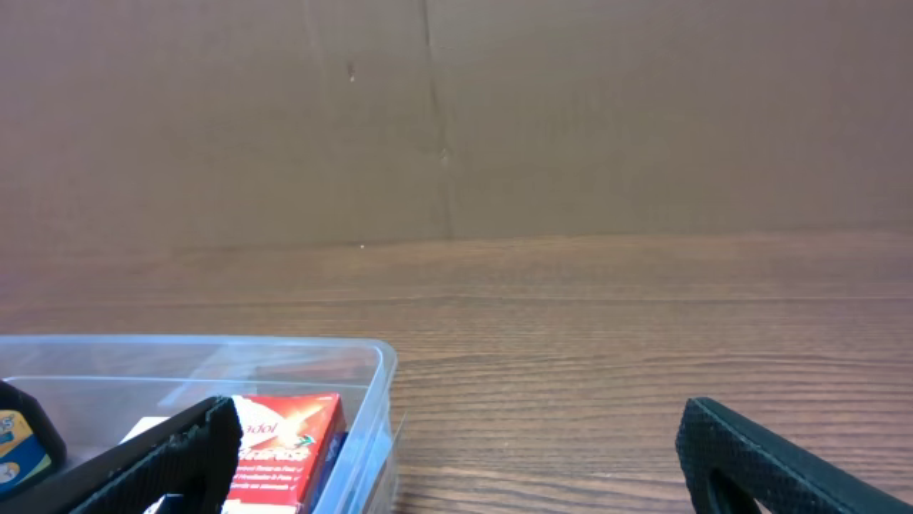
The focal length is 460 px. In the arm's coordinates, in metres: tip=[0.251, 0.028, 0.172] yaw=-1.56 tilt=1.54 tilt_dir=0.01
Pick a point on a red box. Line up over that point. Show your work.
Red box: at (293, 426)
Spot straight below the gripper: below the picture
Gap right in the picture ≈ -0.105 m
Gap up in the picture ≈ 0.124 m
Picture right, in the arm's axes = (cos(yaw), sin(yaw)) = (cos(-1.56), sin(-1.56)) = (0.011, -1.000)
Picture up, in the arm's axes = (-sin(yaw), cos(yaw)) = (1.000, 0.011)
Move = gap right × picture right + gap up × picture up = -0.105 × (0.011, -1.000) + 0.124 × (1.000, 0.011) = (0.123, 0.106) m
Goal = tip + move = (0.251, 0.028) + (0.123, 0.106) = (0.374, 0.134) m
Distance to move = √(0.123² + 0.106²) = 0.162 m
Lined up already (within 0.02 m)? 0.162 ≥ 0.02, so no
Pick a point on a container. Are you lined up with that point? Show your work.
Container: at (106, 380)
Spot straight below the gripper: below the picture
Gap right in the picture ≈ -0.260 m
Gap up in the picture ≈ 0.182 m
Picture right, in the arm's axes = (cos(yaw), sin(yaw)) = (cos(-1.56), sin(-1.56)) = (0.011, -1.000)
Picture up, in the arm's axes = (-sin(yaw), cos(yaw)) = (1.000, 0.011)
Move = gap right × picture right + gap up × picture up = -0.260 × (0.011, -1.000) + 0.182 × (1.000, 0.011) = (0.179, 0.262) m
Goal = tip + move = (0.251, 0.028) + (0.179, 0.262) = (0.430, 0.290) m
Distance to move = √(0.179² + 0.262²) = 0.317 m
Lined up (within 0.02 m)? 0.317 ≥ 0.02, so no
